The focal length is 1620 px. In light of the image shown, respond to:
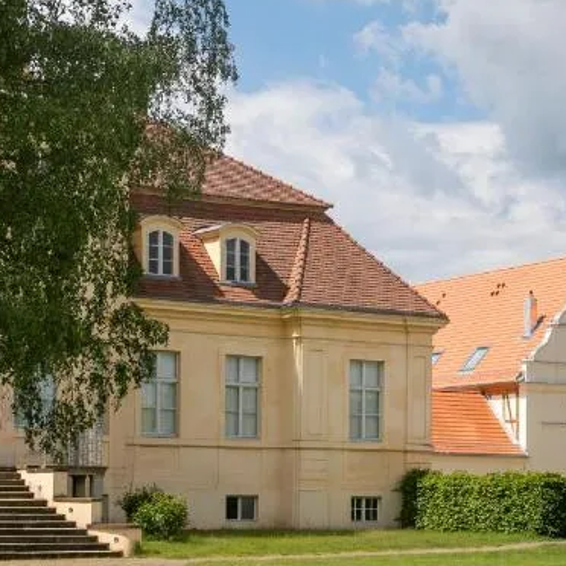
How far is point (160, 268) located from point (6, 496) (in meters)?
7.19

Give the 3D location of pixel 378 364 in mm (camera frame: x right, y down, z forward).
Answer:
(2165, 1852, 36975)

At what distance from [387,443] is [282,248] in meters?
5.04

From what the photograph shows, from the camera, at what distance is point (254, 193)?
37.6m

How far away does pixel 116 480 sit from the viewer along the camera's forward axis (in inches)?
1318

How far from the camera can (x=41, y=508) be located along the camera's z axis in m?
29.4

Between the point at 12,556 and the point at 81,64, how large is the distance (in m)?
11.5

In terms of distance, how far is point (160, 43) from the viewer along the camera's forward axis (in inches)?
777

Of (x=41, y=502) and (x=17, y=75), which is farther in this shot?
(x=41, y=502)

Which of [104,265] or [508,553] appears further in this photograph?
[508,553]

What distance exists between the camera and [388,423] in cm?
3701

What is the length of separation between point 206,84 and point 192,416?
15574mm

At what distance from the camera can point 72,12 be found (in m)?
19.0

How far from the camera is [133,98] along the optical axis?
18.4 meters

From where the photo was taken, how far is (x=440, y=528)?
1400 inches

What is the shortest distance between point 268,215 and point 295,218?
2.49 feet

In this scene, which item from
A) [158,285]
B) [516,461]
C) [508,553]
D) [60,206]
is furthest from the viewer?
[516,461]

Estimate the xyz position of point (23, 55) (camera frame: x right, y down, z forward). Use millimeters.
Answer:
(-2898, -2541, 18096)

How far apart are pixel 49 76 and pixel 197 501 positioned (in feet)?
59.4

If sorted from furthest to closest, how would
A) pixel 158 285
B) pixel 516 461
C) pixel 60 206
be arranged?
1. pixel 516 461
2. pixel 158 285
3. pixel 60 206

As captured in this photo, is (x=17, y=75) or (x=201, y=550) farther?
(x=201, y=550)

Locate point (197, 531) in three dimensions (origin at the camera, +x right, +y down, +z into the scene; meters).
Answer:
(-1.80, 5.20, 34.06)

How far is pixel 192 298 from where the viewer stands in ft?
114
